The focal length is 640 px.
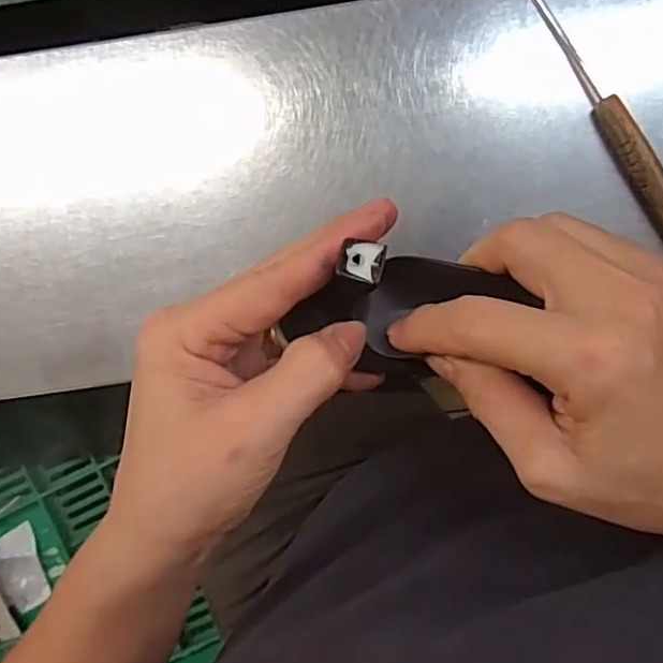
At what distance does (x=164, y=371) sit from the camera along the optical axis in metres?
0.23

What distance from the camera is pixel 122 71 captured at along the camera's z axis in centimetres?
37.2

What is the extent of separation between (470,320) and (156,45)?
0.897 ft

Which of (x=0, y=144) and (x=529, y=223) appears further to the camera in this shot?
(x=0, y=144)

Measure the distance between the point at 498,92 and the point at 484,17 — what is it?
0.04 m

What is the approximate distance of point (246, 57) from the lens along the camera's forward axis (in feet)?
1.18

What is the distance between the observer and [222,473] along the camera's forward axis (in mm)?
225

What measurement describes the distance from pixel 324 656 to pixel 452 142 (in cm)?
25.1

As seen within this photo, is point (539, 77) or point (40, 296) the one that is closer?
point (539, 77)

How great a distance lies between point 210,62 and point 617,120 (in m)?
0.23

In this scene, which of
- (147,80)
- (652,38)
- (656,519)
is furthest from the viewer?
(147,80)

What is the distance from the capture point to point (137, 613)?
262 mm

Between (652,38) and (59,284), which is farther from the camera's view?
(59,284)

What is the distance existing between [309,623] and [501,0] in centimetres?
31.8

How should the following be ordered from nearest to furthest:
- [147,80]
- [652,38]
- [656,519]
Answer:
[656,519] < [652,38] < [147,80]

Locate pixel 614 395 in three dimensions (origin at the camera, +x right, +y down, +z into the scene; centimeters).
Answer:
(8.3, 1.8, 18.3)

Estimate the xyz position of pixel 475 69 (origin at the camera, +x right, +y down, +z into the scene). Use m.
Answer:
(0.081, -0.148, 0.339)

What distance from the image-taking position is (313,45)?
352mm

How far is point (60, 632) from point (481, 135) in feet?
0.96

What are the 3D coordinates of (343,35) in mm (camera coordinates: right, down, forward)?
(7, -169, 349)

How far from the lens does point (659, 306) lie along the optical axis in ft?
0.62

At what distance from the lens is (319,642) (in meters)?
0.24

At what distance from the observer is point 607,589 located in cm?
23.6
